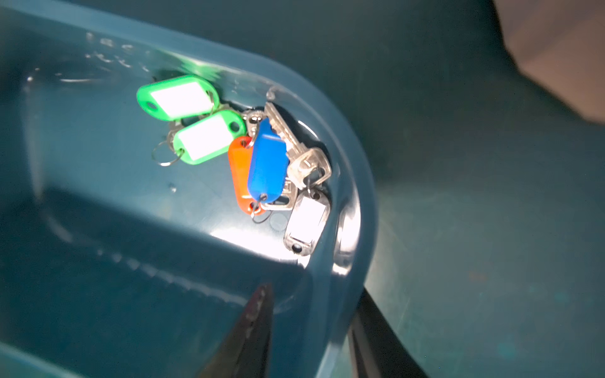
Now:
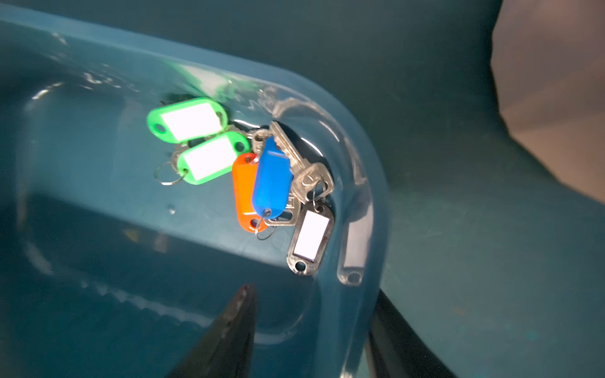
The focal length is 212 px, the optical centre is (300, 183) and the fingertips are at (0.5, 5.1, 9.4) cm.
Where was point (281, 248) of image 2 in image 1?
[279, 230]
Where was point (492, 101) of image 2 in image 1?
[496, 33]
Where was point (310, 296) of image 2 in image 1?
[303, 277]
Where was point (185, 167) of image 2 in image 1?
[181, 147]
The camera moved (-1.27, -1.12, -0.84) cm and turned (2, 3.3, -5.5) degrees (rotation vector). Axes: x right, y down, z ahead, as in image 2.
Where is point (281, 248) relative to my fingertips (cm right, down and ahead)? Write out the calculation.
Same point in image 1: (279, 230)
Lens distortion: small
Corrected for the turn = (279, 230) rotated by (-2, -3.3, 5.5) degrees = (262, 235)
Shift in x = 262 - 281 = -19 px
Pixels from centre = 262 - 300 = -38 px
Depth = (focal length × move right - pixels from centre × move ahead) / shift = (212 × (-1.27) - (-38) × (-0.84)) / (-19) = (-269.24 - 31.92) / (-19) = -301.16 / (-19) = 15.9 cm
Right of the camera ≈ -1.4 cm
Down from the camera ≈ 4.5 cm
Offset = (right, down, depth) - fingertips = (-1.4, 4.5, 15.9) - (0.5, 5.1, 9.4) = (-1.9, -0.6, 6.5) cm
Between the fingers? no
